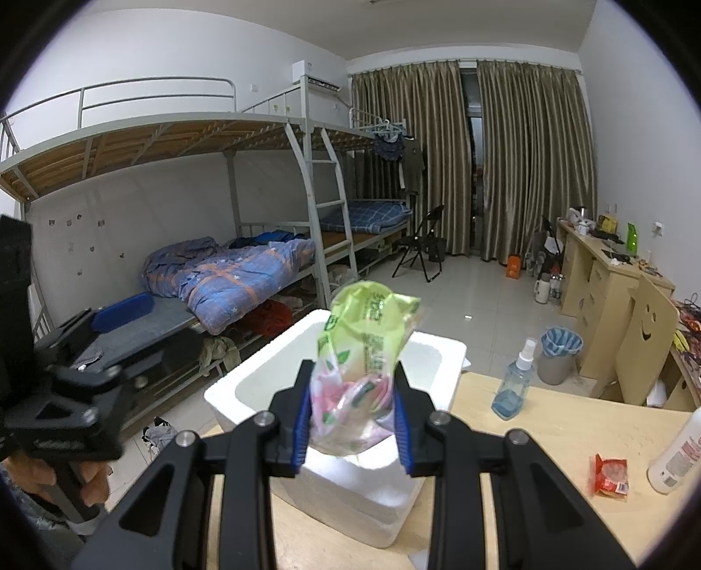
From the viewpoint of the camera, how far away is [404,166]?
2.872m

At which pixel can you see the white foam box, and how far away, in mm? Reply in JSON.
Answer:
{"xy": [350, 491], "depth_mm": 122}

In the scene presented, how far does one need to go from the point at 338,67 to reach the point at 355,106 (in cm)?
70.0

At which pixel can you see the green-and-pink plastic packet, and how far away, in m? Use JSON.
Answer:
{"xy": [363, 372], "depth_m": 0.096}

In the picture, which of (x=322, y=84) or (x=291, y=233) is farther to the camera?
(x=322, y=84)

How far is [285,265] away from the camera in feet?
4.750

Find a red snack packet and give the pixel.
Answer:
(610,475)

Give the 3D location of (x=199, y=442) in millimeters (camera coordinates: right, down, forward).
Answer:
(-46, 44, 64)

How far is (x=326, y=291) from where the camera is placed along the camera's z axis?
5.774 ft

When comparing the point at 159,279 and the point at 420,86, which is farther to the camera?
the point at 420,86

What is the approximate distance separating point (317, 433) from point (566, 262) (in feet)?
8.792

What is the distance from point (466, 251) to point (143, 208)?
3563 millimetres

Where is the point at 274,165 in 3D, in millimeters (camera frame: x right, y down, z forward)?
(-801, -1394, 2497)

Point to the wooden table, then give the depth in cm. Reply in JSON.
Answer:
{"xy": [547, 438], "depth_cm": 26.1}

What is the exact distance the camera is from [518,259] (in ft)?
8.326

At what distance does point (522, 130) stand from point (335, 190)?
8.460ft

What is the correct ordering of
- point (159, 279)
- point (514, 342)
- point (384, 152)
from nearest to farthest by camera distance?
1. point (159, 279)
2. point (514, 342)
3. point (384, 152)

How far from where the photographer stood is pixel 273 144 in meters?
2.139

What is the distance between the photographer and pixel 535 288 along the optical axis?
215.4cm

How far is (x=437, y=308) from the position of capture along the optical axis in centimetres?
215.5

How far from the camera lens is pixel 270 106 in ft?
7.098
